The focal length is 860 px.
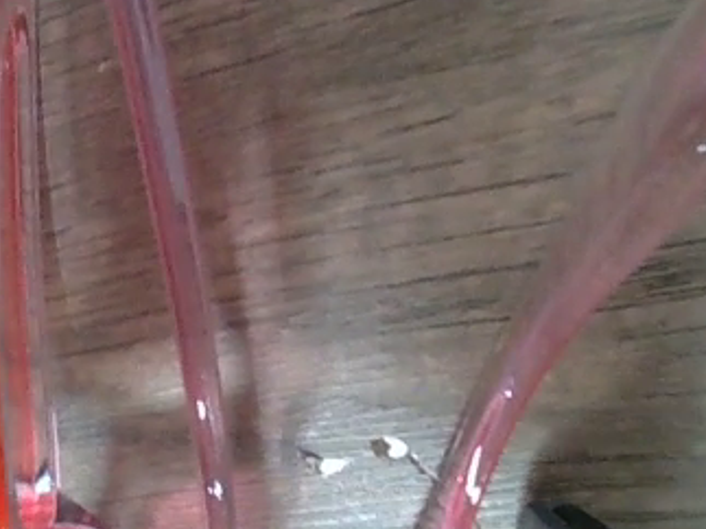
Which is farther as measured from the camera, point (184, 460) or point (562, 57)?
point (184, 460)

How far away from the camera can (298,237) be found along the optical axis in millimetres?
92

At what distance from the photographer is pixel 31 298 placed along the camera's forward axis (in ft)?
0.326

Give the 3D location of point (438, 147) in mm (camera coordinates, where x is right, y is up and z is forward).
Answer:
(8, 12, 86)

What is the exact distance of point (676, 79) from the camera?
3.20 inches

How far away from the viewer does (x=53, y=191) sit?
0.094 m

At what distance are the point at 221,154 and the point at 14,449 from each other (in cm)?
4.4

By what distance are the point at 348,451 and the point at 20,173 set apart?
0.050 metres

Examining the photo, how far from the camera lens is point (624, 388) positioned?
0.093m

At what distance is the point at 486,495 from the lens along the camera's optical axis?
100 millimetres

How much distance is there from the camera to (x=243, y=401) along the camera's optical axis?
0.100 metres

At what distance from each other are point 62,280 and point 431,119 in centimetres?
4.7

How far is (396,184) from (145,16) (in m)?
0.031

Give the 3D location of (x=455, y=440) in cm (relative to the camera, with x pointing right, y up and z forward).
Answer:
(1.1, -2.0, 9.8)

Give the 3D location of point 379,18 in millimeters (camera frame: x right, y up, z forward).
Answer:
(2, 24, 83)

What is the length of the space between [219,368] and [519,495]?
37mm

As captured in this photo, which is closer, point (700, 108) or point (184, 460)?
point (700, 108)

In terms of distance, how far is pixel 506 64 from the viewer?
0.272ft

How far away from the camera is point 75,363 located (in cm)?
10.2

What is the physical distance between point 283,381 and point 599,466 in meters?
0.036
